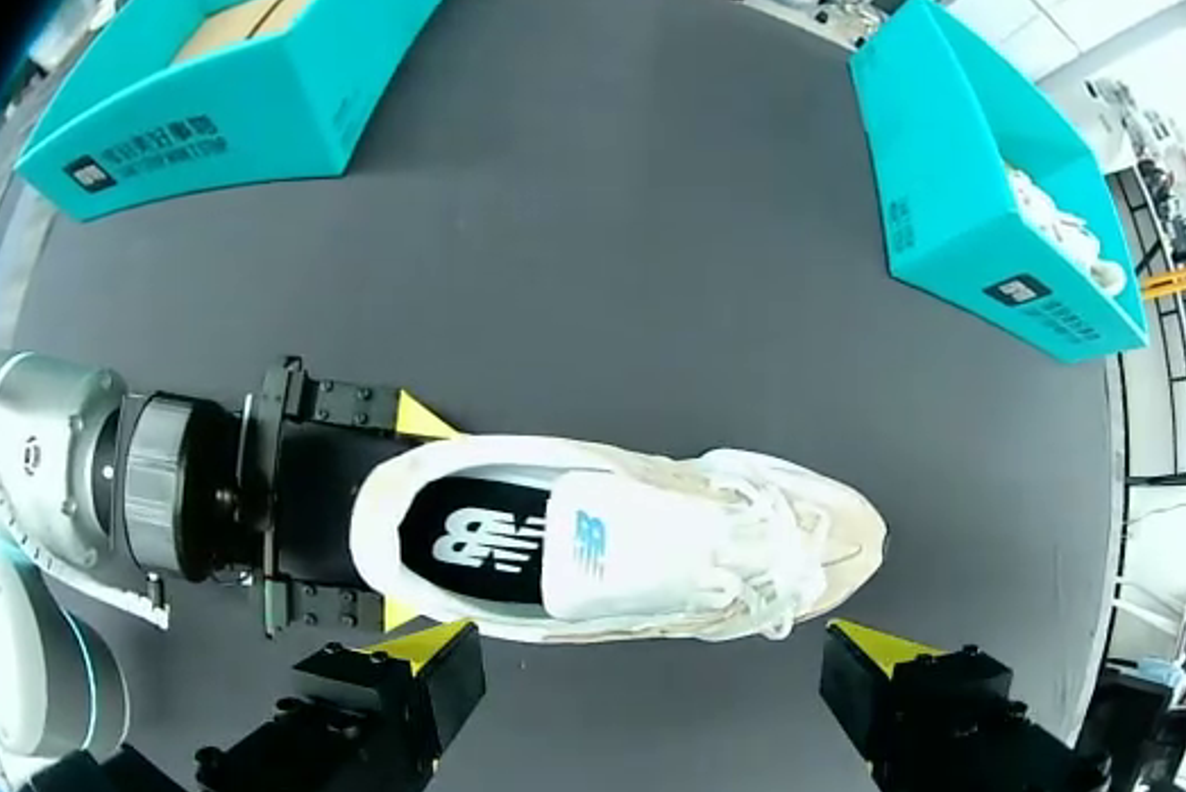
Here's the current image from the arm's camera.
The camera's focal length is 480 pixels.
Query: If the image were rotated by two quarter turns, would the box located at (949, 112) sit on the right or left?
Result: left
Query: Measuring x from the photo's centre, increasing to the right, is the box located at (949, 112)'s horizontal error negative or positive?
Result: positive
